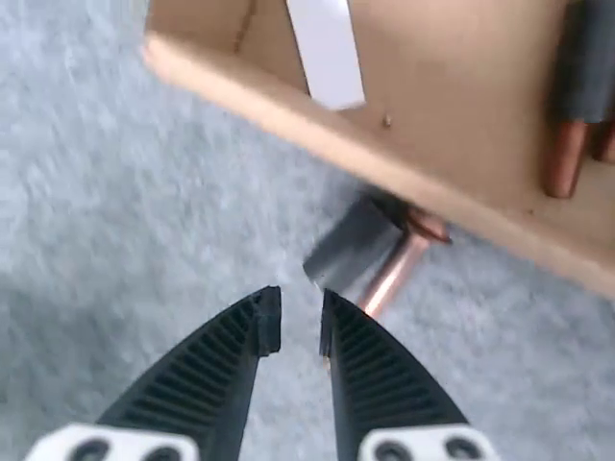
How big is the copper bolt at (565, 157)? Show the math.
Physical span ≈ 2.4 cm
Edges: (556, 196), (575, 121)
Span in pixels = sqrt((575 - 556)^2 + (196 - 121)^2) = 77 px
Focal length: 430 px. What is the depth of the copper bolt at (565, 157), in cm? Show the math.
Depth = focal length * physical span / span in pixels = 430 * 2.4 / 77 = 13.4 cm
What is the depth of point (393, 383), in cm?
9.1
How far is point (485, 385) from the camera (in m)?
0.176
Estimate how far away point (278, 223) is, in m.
0.159
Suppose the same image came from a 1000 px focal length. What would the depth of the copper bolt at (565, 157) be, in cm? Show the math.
Depth = focal length * physical span / span in pixels = 1000 * 2.4 / 77 = 31.2 cm
